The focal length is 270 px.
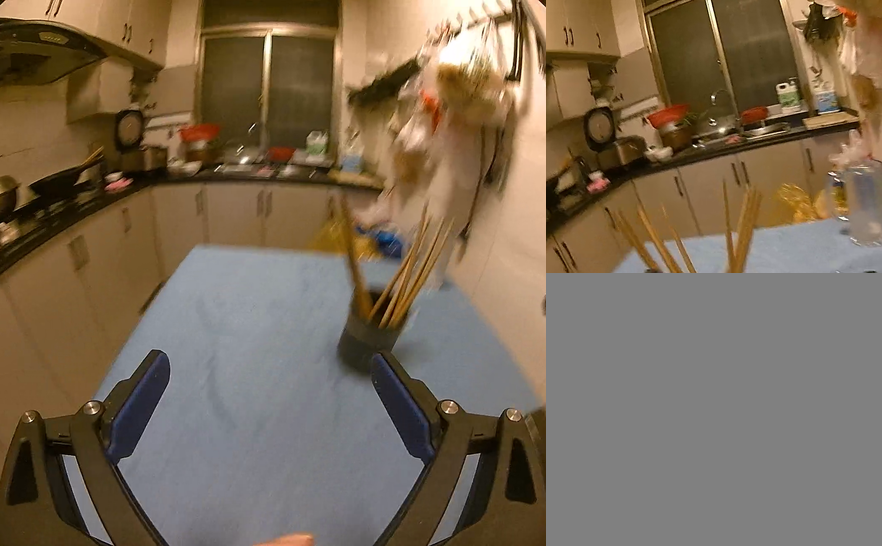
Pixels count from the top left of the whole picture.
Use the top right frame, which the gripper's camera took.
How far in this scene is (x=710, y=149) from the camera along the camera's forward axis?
1625mm

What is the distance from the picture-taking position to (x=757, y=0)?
196.2 cm

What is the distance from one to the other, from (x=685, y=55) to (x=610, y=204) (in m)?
1.283

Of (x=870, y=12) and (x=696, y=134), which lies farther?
(x=696, y=134)

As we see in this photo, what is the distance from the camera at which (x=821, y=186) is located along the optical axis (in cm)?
141.8

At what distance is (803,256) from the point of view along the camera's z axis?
1.485 ft

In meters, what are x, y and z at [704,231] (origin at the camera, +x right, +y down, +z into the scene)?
(-0.069, 0.593, 1.659)

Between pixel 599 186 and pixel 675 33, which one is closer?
pixel 599 186

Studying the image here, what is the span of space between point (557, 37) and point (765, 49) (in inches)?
58.49

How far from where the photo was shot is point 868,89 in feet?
3.065

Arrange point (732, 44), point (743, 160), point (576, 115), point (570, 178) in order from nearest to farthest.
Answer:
point (743, 160), point (576, 115), point (570, 178), point (732, 44)

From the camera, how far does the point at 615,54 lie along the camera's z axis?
2.102 metres

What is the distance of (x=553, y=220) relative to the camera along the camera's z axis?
3.611ft

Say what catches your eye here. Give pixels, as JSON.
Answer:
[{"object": "clear plastic jug", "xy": [865, 202]}]

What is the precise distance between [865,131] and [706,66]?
1340mm

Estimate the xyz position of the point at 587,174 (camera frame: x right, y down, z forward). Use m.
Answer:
(-0.922, 0.225, 1.817)

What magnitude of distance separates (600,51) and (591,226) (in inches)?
51.66

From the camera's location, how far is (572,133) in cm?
194.9
